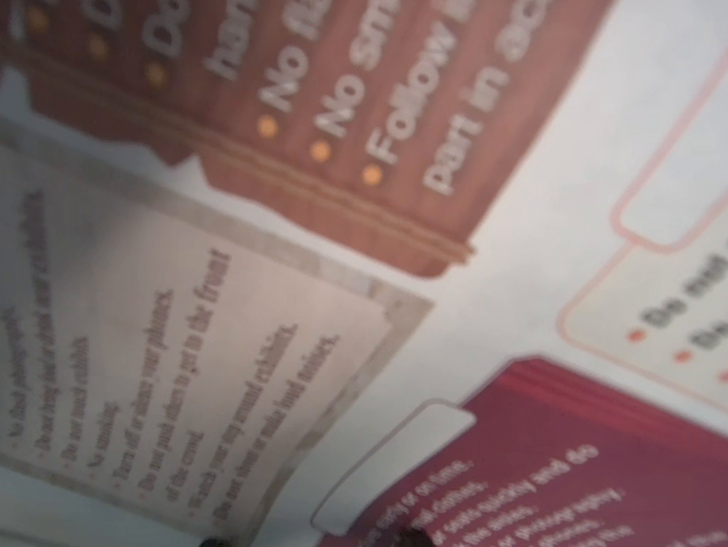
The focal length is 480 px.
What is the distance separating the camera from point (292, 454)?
0.08 m

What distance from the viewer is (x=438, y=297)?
63mm

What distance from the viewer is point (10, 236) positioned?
0.06 meters

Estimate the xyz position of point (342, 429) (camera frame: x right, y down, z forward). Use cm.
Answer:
(-0.4, 2.3, 7.8)

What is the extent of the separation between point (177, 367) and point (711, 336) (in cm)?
7.3

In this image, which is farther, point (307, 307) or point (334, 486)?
point (334, 486)

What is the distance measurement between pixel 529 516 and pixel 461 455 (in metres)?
0.02

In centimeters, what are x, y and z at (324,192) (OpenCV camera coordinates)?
(-0.5, -0.9, 5.4)

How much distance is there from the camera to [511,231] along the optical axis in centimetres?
5.7

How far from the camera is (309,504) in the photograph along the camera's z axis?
0.292 ft

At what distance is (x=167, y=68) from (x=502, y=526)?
8.3 centimetres

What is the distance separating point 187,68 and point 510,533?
8.4cm

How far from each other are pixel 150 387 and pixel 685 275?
0.07 meters

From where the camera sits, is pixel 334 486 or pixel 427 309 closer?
pixel 427 309

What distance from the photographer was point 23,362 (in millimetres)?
72

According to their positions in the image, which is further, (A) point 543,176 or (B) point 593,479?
(B) point 593,479

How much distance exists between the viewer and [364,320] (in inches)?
2.55

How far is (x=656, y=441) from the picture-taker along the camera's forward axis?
0.07 meters

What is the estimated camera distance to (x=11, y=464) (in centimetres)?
8.5

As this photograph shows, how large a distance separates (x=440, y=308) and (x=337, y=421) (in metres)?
0.03

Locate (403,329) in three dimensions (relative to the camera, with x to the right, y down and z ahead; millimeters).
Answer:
(5, 7, 66)
